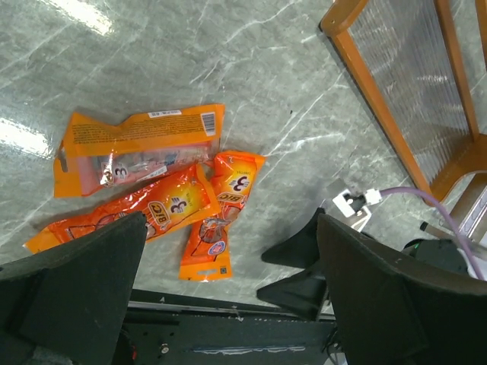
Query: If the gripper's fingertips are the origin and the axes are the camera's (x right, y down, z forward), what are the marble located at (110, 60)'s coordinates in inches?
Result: (-4.4, -5.1, 4.5)
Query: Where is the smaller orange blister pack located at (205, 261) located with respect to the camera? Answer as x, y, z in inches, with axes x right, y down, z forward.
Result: (-1.8, 3.9, 14.9)
